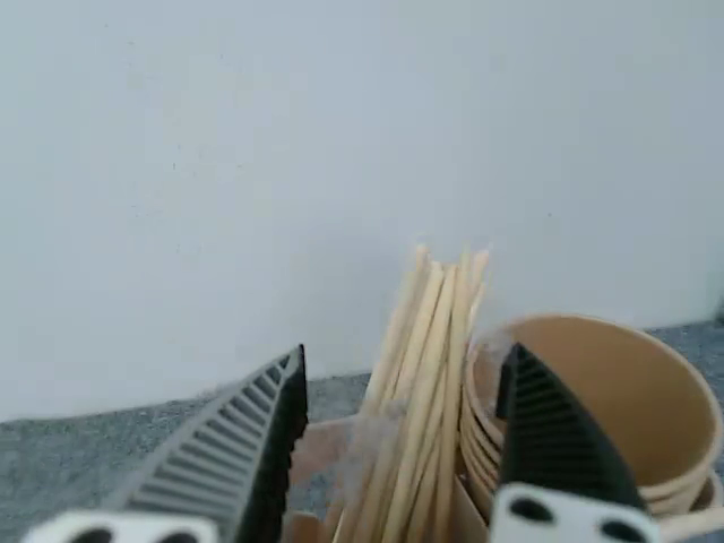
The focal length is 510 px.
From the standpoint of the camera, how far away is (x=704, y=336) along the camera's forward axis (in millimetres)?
453

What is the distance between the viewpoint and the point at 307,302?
400 mm

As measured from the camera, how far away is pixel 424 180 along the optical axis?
0.363m

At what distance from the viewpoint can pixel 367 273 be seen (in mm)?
398

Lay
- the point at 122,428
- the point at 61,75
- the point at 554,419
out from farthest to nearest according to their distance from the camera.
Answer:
the point at 122,428 → the point at 61,75 → the point at 554,419

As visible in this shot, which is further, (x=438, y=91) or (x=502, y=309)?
(x=502, y=309)

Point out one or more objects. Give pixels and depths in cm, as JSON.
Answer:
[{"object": "wall", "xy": [341, 135], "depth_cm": 33.2}]

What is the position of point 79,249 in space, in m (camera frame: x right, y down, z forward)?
(-0.187, -0.017, 0.341)

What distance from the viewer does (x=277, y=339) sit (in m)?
0.413

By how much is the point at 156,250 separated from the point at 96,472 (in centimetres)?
15.6

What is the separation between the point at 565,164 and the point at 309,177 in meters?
0.188

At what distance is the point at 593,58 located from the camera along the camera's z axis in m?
0.332

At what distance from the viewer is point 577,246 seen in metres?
0.420

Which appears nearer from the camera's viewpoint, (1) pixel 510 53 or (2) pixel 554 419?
(2) pixel 554 419

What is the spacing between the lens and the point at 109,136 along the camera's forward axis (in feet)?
0.994

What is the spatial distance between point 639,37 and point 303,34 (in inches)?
8.47

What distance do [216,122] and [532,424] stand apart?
27.4 cm

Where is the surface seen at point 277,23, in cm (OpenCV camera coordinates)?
(-4.7, -14.1, 28.7)
